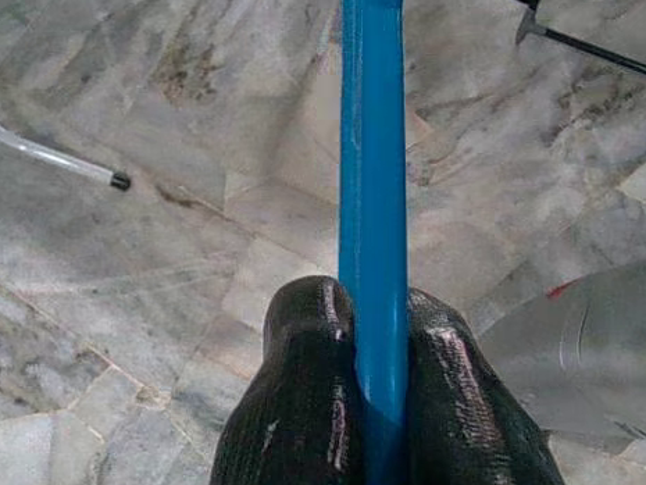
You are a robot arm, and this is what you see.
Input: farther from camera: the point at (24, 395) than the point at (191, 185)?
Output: nope
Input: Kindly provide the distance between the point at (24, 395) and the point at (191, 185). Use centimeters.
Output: 43.8cm
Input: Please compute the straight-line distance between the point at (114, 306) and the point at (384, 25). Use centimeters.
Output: 88.0cm
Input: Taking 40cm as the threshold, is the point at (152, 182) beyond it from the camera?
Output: yep
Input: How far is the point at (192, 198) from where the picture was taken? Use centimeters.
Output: 100.7cm
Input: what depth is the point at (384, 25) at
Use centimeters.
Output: 9.1cm
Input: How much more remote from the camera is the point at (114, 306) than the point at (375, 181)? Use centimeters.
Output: 80.7cm
